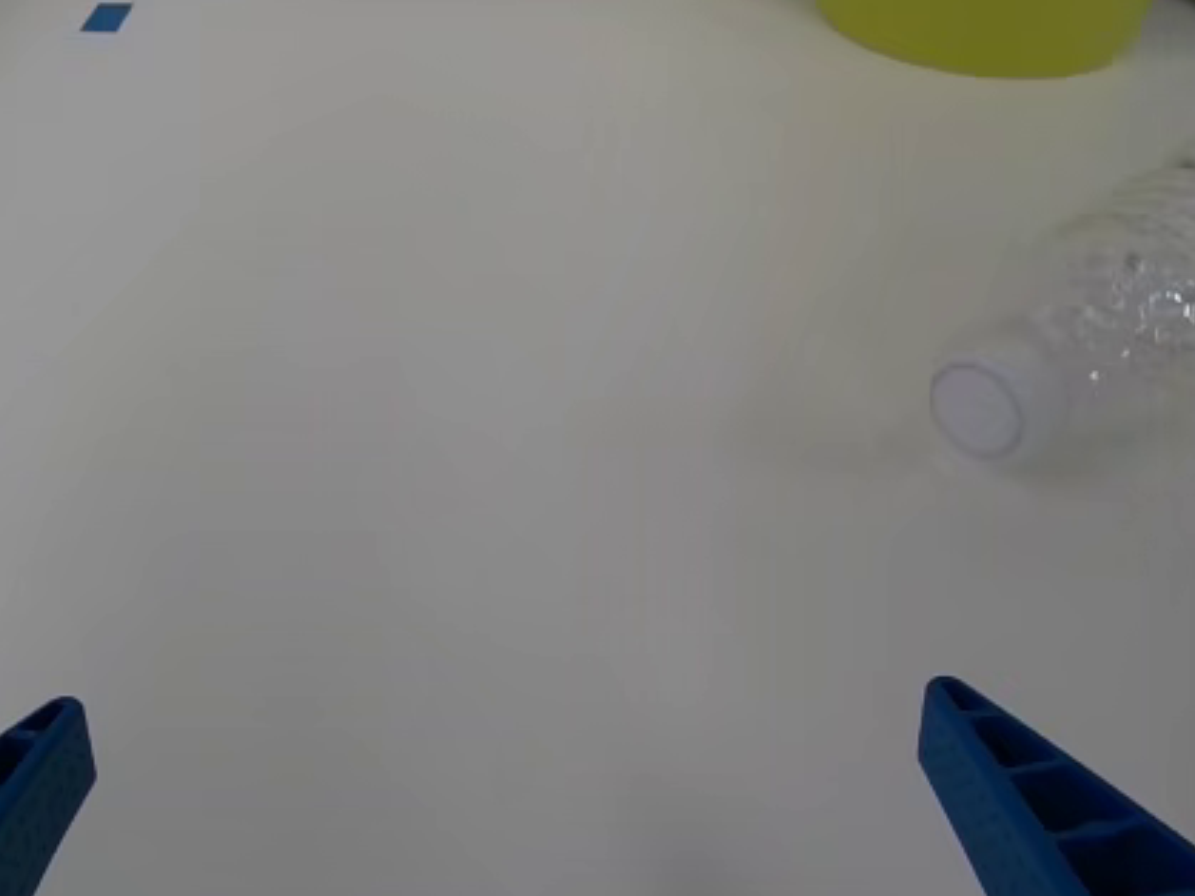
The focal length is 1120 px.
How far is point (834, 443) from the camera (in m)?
0.338
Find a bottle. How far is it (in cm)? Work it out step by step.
Position in the image: (1110, 312)
Opposite edges: (1047, 244), (1139, 408)
Apparent size = sqrt((1139 - 1047)^2 + (408 - 244)^2) = 188 px
Actual size ≈ 5.4 cm
Depth = focal length * actual size / apparent size = 1120 * 5.4 / 188 = 32.2 cm
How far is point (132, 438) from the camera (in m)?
0.344
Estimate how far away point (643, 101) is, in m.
0.505
